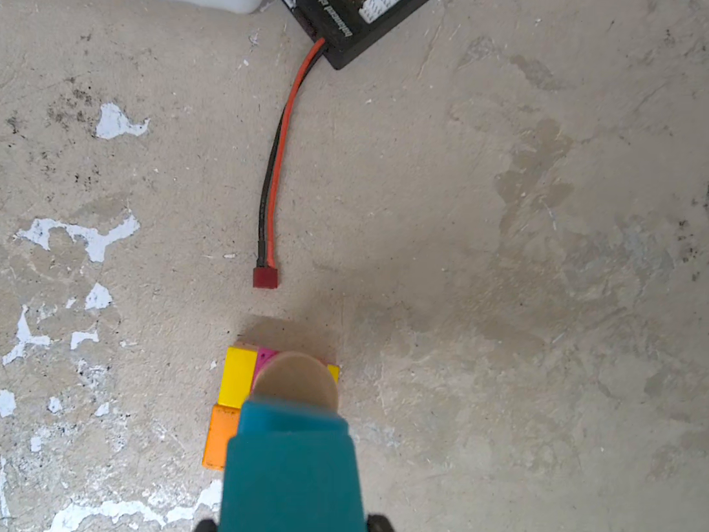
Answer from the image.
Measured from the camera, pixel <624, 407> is 28cm away.
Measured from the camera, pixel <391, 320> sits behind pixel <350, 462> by 17cm.
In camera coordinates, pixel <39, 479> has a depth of 21cm.
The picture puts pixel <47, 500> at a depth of 21cm.
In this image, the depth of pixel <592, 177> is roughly 30cm.
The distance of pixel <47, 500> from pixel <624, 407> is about 33cm.
